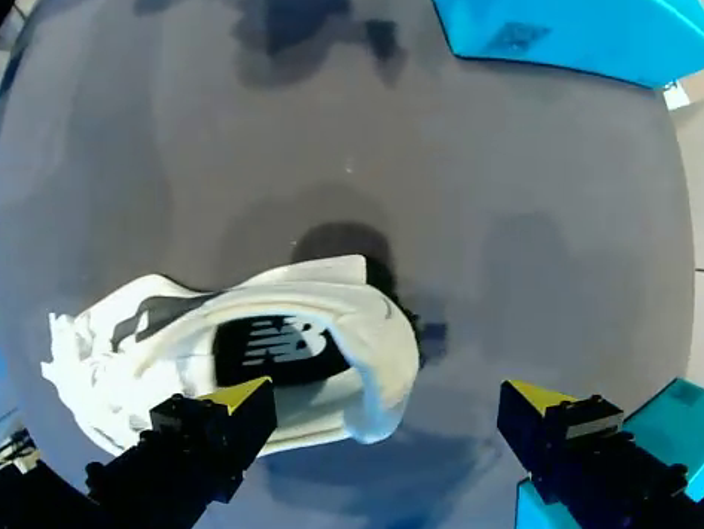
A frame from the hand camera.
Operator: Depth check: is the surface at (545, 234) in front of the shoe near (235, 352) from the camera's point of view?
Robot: no
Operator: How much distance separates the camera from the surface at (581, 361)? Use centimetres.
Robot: The depth is 22.6 centimetres.
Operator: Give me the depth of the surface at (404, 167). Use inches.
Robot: 8.2 inches.
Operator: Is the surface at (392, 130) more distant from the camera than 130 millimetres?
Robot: yes
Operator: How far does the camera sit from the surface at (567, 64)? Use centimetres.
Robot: 19.7 centimetres from the camera.
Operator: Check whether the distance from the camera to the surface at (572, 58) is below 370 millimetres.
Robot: yes
